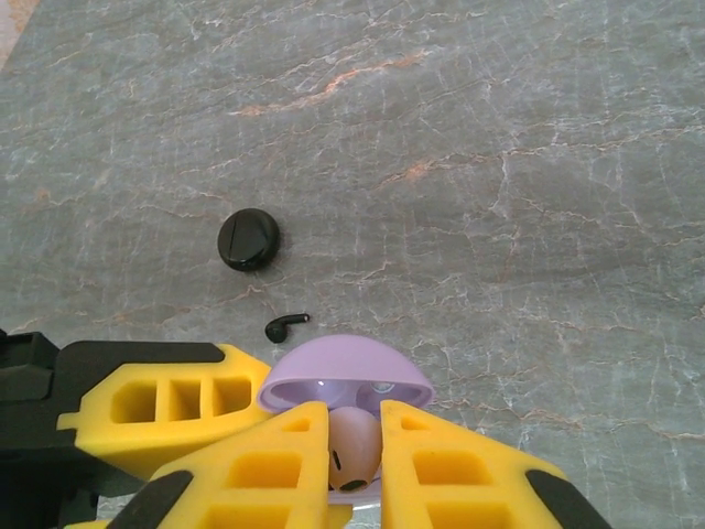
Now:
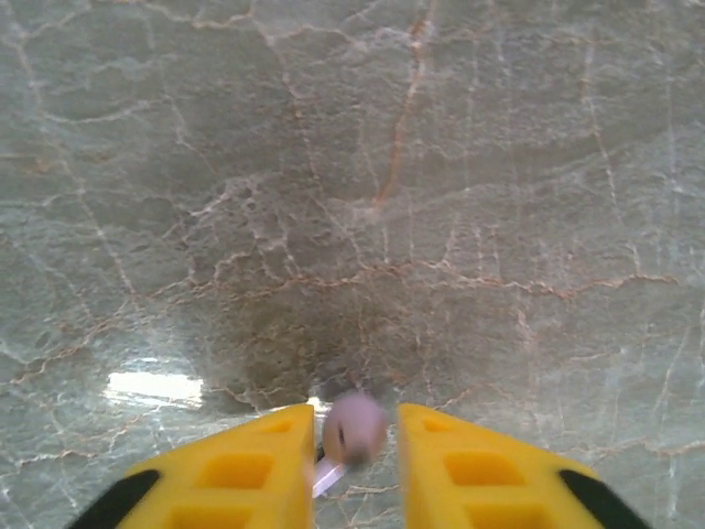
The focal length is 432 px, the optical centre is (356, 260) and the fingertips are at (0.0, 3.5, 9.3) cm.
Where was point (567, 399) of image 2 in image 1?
[591, 383]
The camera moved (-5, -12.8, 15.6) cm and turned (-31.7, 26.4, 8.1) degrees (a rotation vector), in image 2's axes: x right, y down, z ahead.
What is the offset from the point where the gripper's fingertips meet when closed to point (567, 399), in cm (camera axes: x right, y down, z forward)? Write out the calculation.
Same point in image 1: (591, 383)
Lens distortion: small
Without the rotation = (591, 383) rotated by (31.7, -26.4, -8.1) degrees = (367, 116)
Shift in y = 116 - 399 = -283 px
Pixels from centre = 116 - 260 = -144 px
Depth = (focal length * move down - pixels from centre * move ahead) / shift = (432 * (-12.8) - (-144) * 15.6) / (-283) = (-5529.6 - (-2246.4)) / (-283) = -3283.2 / (-283) = 11.6 cm
Right of the camera = (x - centre x) * depth / focal length = (567 - 356) * 11.6 / 432 = 5.7 cm
Down from the camera = (y - centre y) * depth / focal length = (399 - 260) * 11.6 / 432 = 3.7 cm
From the fingertips = (right, down, depth) - fingertips = (5.7, 3.7, 11.6) - (0.0, 3.5, 9.3) = (5.7, 0.2, 2.3) cm
Between the fingers? no
